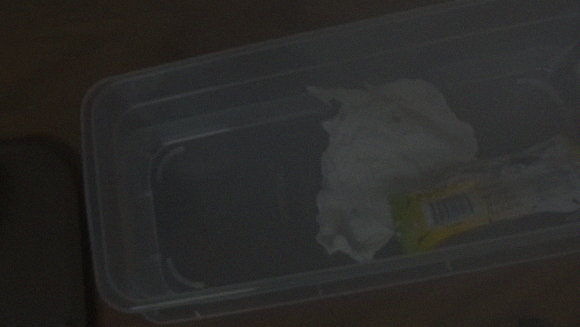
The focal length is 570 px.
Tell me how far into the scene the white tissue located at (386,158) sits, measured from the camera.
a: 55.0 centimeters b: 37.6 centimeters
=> b: 37.6 centimeters
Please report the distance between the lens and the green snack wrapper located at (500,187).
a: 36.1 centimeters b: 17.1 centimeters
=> a: 36.1 centimeters
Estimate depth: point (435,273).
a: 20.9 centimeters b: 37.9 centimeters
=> b: 37.9 centimeters
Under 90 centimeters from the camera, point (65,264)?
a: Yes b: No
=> a: Yes
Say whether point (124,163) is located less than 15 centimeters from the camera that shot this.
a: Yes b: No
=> b: No
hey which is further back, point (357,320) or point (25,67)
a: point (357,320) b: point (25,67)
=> b: point (25,67)
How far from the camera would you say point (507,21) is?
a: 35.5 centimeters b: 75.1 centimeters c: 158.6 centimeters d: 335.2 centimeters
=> a: 35.5 centimeters
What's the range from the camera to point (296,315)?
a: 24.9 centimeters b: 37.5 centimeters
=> b: 37.5 centimeters
